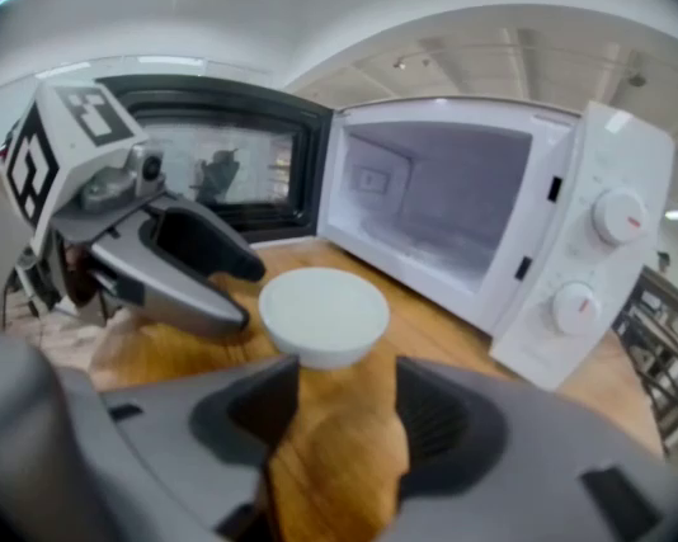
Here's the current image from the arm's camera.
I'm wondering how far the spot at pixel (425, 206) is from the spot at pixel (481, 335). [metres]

That's roughly 0.368 metres.

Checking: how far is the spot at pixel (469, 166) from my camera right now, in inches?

Around 13.5 inches.

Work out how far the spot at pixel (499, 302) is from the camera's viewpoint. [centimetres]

Looks like 16.0 centimetres.

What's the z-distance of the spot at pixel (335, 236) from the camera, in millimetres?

It's 345 millimetres away.

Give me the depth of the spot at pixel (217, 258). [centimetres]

The camera is 15.2 centimetres from the spot at pixel (217, 258).

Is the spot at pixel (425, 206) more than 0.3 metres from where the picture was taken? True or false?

true

